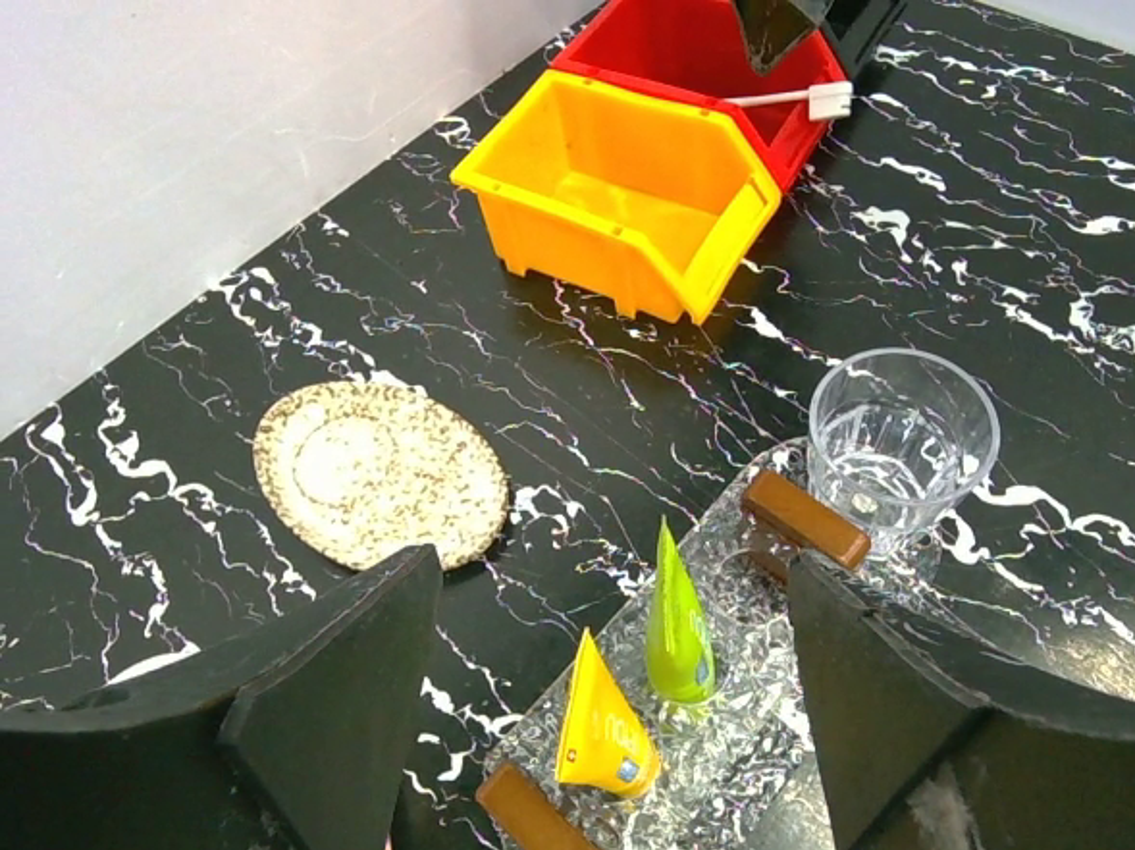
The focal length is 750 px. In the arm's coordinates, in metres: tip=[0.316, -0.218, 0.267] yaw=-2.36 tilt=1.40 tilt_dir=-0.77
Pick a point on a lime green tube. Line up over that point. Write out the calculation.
Lime green tube: pixel (679, 640)
Spot straight below the gripper: (671, 767)
Offset right in the picture ≈ 0.010 m
Offset up in the picture ≈ 0.020 m
Picture right, in the arm's axes = (cos(yaw), sin(yaw)) = (cos(-2.36), sin(-2.36)) = (-0.710, -0.704)
Picture up, in the arm's axes = (-sin(yaw), cos(yaw)) = (0.704, -0.710)
Move = offset right × picture right + offset up × picture up = 0.010 × (-0.710, -0.704) + 0.020 × (0.704, -0.710) = (0.007, -0.021) m
New position = tip + move = (0.316, -0.218) + (0.007, -0.021) = (0.323, -0.239) m
Distance to move = √(0.007² + (-0.021)²) = 0.022 m
Lined up before moving (within 0.02 m)? 0.022 ≥ 0.02, so no
